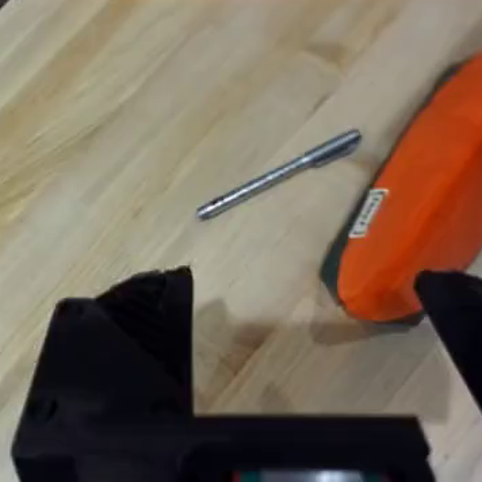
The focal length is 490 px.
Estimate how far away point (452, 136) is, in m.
0.296
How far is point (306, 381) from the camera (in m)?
0.354
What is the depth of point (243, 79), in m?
0.427
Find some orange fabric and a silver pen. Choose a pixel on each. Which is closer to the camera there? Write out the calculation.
Orange fabric: at (456, 169), depth ≈ 28.5 cm
Silver pen: at (339, 148), depth ≈ 38.9 cm
Compare the depths: 28.5 < 38.9
Answer: orange fabric
